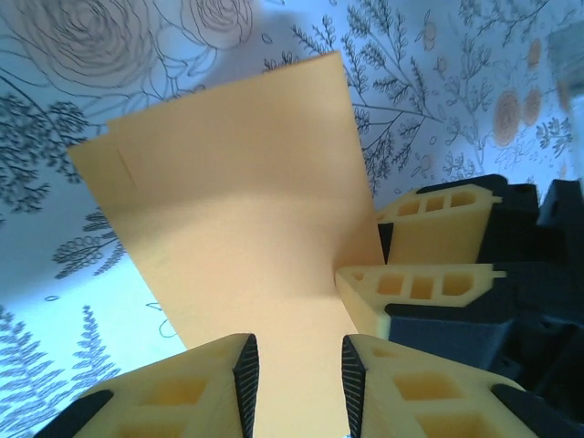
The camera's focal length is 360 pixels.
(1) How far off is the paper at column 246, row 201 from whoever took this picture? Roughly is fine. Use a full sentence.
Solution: The paper at column 246, row 201 is at a depth of 14cm.
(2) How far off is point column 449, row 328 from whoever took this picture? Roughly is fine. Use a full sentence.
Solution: Point column 449, row 328 is at a depth of 11cm.
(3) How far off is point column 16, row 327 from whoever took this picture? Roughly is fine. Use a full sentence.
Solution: Point column 16, row 327 is at a depth of 10cm.
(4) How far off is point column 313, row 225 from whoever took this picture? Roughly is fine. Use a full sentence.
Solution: Point column 313, row 225 is at a depth of 15cm.
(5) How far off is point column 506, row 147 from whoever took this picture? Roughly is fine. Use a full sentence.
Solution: Point column 506, row 147 is at a depth of 26cm.
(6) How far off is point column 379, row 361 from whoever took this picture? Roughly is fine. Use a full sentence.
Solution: Point column 379, row 361 is at a depth of 7cm.
